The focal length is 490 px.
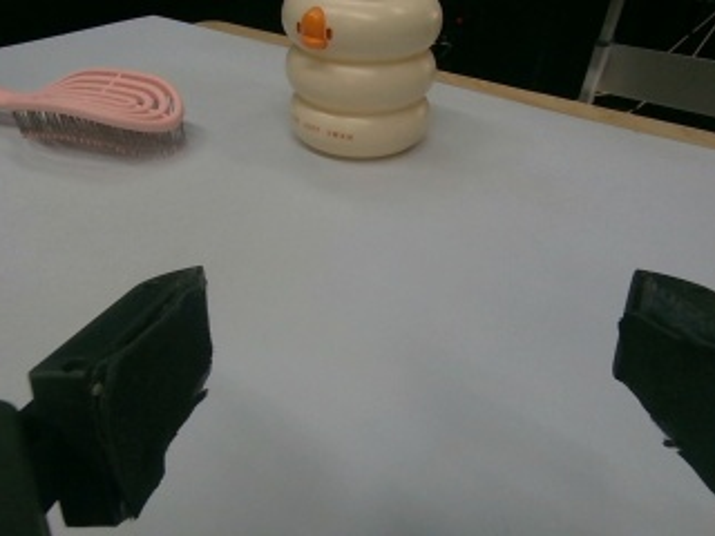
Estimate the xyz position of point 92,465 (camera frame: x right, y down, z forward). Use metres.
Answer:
(-0.034, 0.025, 0.062)

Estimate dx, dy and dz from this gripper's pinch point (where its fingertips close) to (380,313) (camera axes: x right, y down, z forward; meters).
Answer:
(0.001, 0.014, 0.108)

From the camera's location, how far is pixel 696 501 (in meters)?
0.16

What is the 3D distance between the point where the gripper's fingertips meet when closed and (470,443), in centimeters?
8.6

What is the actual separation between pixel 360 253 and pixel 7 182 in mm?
229

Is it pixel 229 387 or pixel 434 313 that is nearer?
pixel 229 387

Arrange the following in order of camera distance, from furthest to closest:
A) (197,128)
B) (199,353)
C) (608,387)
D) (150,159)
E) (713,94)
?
(713,94), (197,128), (150,159), (608,387), (199,353)

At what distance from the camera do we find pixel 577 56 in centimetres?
158.3

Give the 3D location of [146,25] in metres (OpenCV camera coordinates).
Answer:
(-0.261, -0.301, 0.601)

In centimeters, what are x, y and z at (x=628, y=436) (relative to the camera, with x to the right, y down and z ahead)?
(9.8, 6.1, 17.4)

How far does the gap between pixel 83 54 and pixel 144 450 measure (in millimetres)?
564

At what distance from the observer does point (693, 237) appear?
270mm

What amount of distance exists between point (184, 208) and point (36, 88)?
0.26m

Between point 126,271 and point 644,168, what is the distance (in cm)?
33.5

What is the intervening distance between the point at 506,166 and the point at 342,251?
0.15 metres

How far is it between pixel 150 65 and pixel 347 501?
47.3cm

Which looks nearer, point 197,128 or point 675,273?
point 675,273

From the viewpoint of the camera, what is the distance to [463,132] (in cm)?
37.5

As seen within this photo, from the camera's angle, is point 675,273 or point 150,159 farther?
point 150,159

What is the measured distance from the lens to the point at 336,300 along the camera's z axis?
0.742 ft

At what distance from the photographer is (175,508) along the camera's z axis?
0.500 ft

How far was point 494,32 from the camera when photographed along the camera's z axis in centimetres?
181.3

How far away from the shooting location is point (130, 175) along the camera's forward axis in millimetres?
312

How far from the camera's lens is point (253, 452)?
0.548ft

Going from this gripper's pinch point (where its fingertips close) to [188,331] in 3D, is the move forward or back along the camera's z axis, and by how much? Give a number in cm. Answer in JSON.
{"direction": "back", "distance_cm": 3.2}

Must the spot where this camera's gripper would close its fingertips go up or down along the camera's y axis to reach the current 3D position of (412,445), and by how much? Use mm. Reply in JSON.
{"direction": "down", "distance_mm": 56}

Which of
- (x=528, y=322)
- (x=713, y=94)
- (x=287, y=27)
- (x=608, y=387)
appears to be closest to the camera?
(x=608, y=387)
